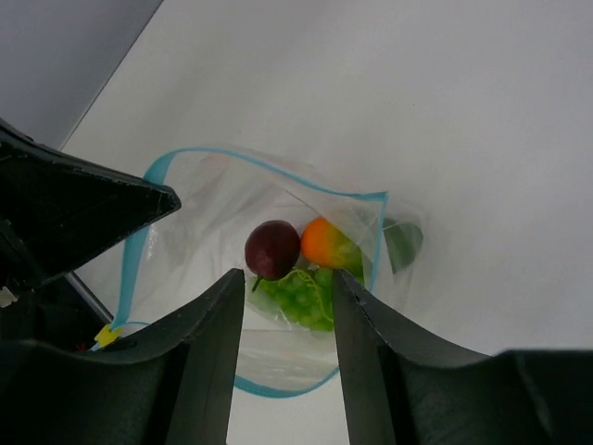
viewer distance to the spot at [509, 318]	0.339 m
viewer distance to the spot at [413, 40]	0.425 m
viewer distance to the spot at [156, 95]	0.539 m
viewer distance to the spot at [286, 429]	0.387 m
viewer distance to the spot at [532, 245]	0.345 m
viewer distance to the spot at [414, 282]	0.373 m
